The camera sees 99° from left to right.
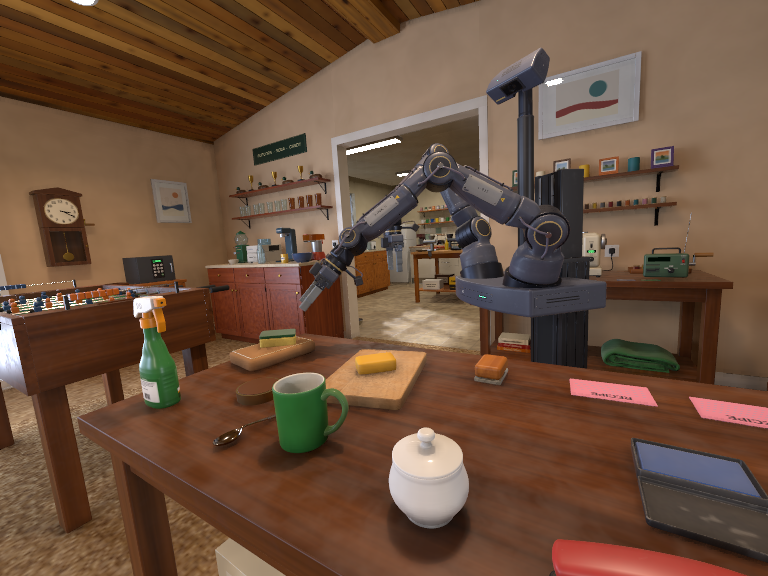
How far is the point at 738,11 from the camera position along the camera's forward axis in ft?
6.198

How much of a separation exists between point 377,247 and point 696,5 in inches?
254.84

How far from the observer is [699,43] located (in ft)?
6.521

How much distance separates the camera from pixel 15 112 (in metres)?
2.928

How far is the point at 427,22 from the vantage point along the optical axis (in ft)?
9.146

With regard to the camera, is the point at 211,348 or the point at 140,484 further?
the point at 211,348

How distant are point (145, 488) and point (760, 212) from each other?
3.135 meters

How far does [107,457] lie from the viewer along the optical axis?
1785 mm

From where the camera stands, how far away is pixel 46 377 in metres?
1.201

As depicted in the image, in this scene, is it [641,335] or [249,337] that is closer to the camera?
[641,335]

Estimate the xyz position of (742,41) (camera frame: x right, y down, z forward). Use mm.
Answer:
(2063, -1418, 1898)

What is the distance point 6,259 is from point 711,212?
5.442 metres

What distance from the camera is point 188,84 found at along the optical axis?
3.226 m

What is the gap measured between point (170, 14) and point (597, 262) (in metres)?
3.472

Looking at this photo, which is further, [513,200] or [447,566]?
[513,200]

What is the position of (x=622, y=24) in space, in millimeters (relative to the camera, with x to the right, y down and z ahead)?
(1557, -1720, 2154)

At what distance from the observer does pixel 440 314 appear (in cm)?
465.7

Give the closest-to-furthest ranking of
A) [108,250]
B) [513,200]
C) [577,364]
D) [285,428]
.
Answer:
1. [285,428]
2. [513,200]
3. [577,364]
4. [108,250]

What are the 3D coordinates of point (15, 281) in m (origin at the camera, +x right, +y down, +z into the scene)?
(-3.294, -0.058, 2.949)

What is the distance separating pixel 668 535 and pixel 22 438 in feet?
10.201

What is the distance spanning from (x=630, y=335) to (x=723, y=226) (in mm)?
864

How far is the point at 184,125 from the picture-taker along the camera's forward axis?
3931 mm

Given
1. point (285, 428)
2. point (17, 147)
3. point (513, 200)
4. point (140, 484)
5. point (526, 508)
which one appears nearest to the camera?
point (526, 508)
